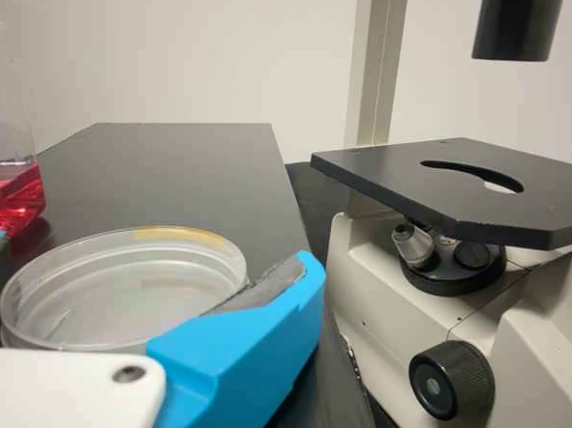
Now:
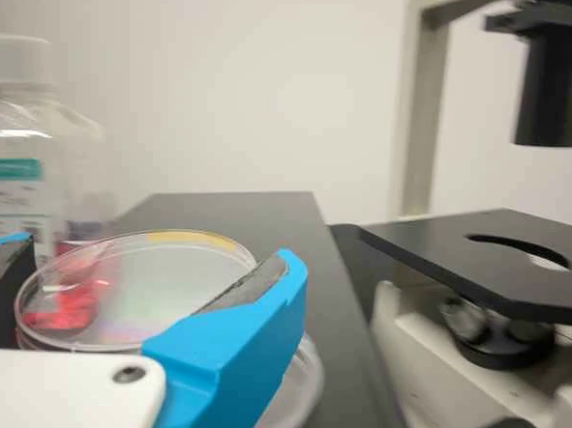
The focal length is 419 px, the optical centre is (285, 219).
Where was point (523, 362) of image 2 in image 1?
[469, 288]
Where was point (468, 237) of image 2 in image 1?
[423, 163]
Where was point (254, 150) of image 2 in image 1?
[210, 82]
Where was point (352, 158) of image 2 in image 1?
[315, 94]
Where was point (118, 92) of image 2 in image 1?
[55, 11]
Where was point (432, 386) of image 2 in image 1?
[381, 314]
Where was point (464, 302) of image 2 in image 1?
[414, 229]
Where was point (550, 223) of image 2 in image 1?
[506, 152]
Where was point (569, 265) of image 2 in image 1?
[519, 187]
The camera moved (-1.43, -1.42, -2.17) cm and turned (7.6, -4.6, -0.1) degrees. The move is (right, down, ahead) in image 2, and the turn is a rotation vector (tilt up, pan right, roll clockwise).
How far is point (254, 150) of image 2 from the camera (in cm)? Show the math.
Match in image 1: (210, 82)
Lens distortion: small
Corrected for the turn = (210, 82) rotated by (-7.6, 4.6, 0.1) degrees = (246, 142)
Parallax in x = 246 − 254 = -8 px, too small to triangulate
Depth by eye ≈ 107.0 cm
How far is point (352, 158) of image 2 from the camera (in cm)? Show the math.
Match in image 1: (315, 94)
Lens distortion: small
Corrected for the turn = (315, 94) rotated by (-7.6, 4.6, 0.1) degrees = (348, 152)
Parallax in y = 152 − 158 = -6 px, too small to triangulate
Depth by eye ≈ 107.8 cm
